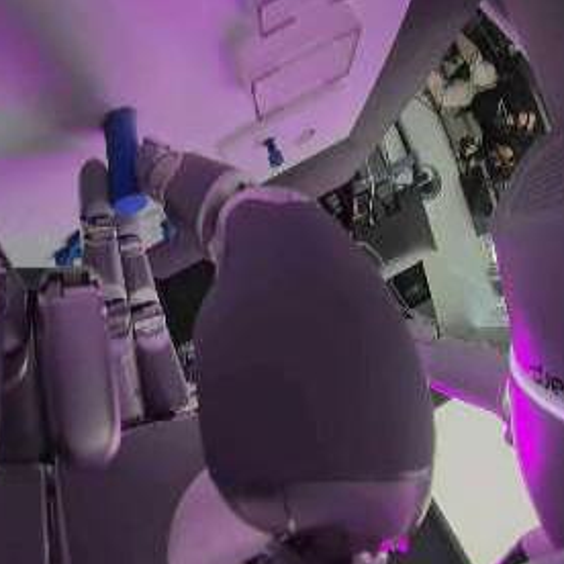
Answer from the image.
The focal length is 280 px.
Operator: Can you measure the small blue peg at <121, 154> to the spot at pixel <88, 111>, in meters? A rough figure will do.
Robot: 0.03 meters
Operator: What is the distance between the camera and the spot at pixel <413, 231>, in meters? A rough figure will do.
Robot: 1.55 meters
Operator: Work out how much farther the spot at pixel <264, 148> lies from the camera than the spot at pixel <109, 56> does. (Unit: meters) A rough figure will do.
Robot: 0.17 meters
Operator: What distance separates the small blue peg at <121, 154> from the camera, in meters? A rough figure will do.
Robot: 0.10 meters
